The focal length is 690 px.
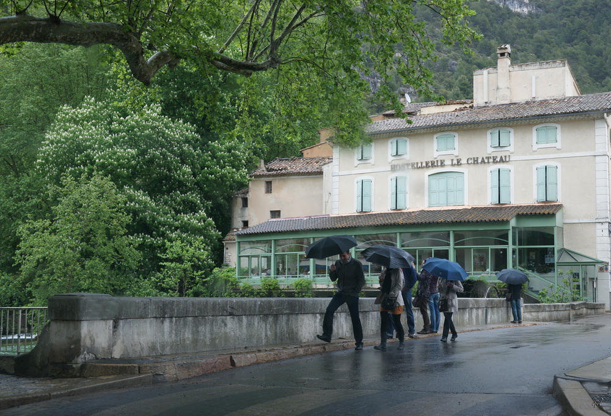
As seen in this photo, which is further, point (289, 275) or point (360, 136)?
point (289, 275)

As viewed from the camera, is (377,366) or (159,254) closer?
(377,366)

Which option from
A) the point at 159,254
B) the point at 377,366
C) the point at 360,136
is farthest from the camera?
the point at 159,254

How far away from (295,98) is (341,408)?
12.8 metres

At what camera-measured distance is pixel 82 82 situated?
44250 millimetres

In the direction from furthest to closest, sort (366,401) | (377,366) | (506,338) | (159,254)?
(159,254)
(506,338)
(377,366)
(366,401)

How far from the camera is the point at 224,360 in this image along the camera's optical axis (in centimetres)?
991

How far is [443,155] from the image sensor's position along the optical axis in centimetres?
4350

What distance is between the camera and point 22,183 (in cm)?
4088

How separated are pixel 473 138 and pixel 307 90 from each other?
26.7 m

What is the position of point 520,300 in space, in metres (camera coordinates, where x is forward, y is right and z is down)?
(23.73, 7.41, 3.16)

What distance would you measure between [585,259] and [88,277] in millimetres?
26218

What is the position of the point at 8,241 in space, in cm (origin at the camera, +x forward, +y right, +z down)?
(4109, -1767, 202)

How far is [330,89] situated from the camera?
1667 centimetres

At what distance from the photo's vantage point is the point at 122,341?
9.38m

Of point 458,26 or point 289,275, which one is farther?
point 289,275

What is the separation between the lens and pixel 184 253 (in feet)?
120

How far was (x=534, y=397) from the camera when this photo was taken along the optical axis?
7184 millimetres

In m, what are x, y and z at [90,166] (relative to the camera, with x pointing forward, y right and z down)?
(37.28, -11.61, -2.26)

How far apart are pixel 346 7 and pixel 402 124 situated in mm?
31352

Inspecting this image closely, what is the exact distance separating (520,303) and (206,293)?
20.6m

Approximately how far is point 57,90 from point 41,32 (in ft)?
119

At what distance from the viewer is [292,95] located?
18438 mm
